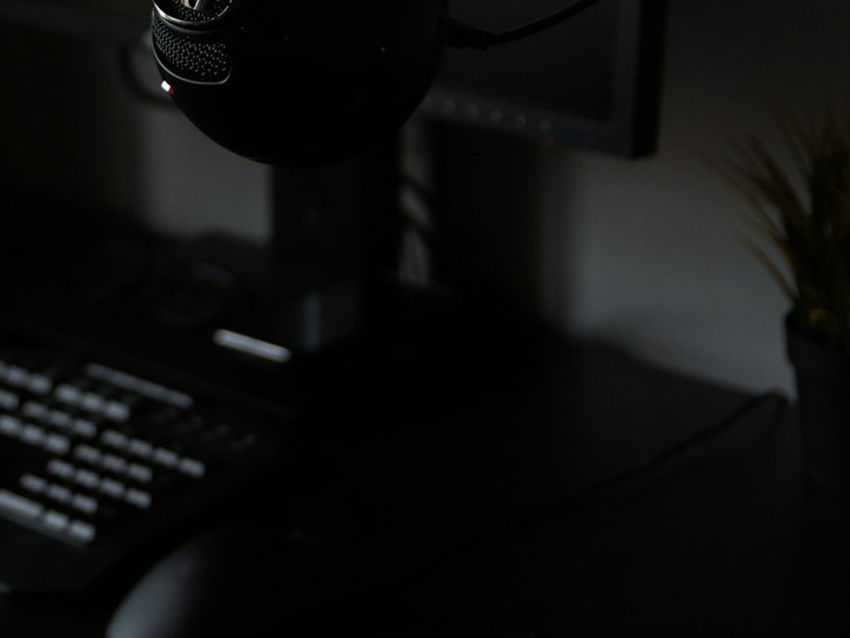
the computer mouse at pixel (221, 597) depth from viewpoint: 1.17 m.
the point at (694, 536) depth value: 1.29 m.
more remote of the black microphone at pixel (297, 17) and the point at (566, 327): The point at (566, 327).
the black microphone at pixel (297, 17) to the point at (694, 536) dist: 0.44 m.
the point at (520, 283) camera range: 1.58 m.
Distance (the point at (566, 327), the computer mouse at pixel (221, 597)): 0.44 m.
